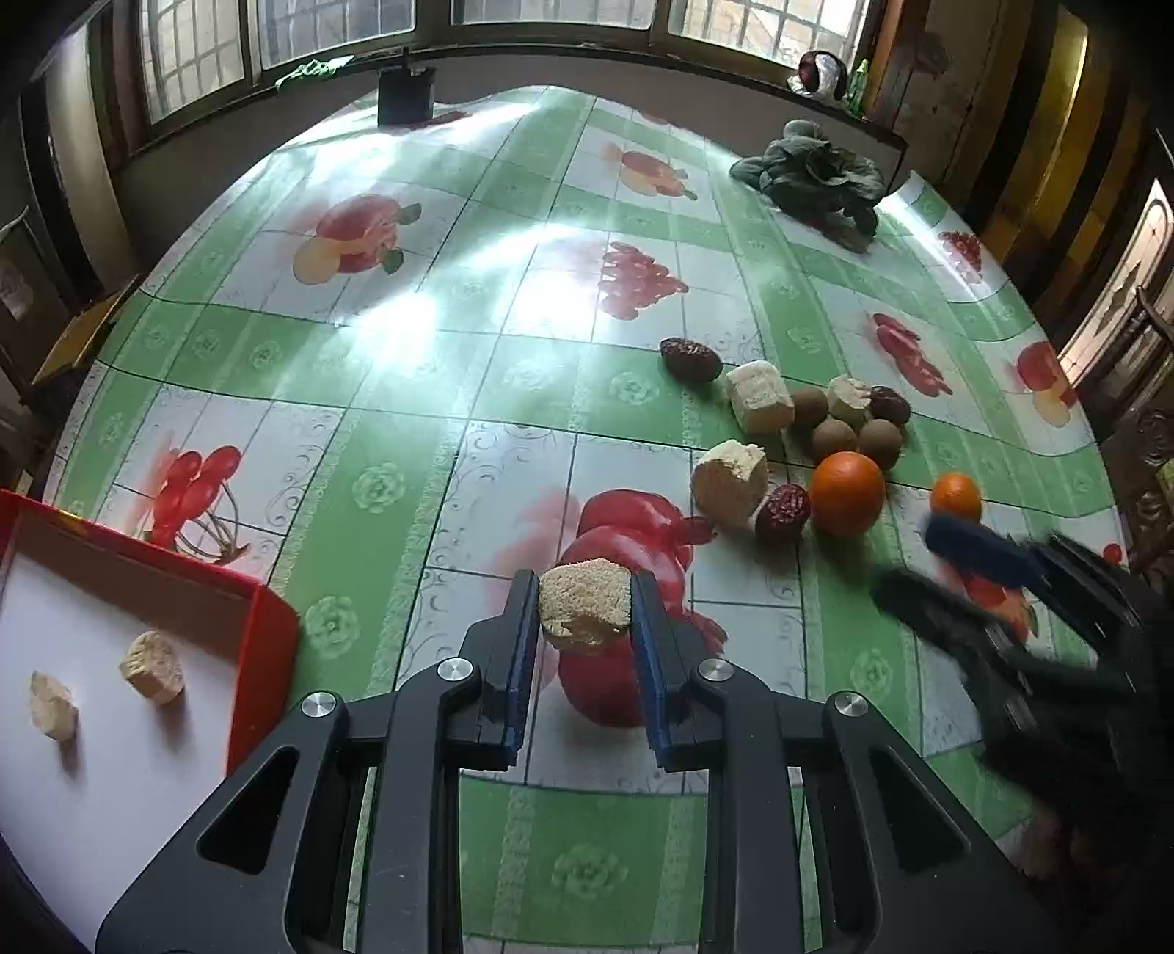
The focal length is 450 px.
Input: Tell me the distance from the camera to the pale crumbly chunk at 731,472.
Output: Approximately 15.5 centimetres.
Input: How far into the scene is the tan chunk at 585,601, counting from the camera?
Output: Approximately 11.2 centimetres.
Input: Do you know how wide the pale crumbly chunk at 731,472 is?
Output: Approximately 2.7 centimetres.
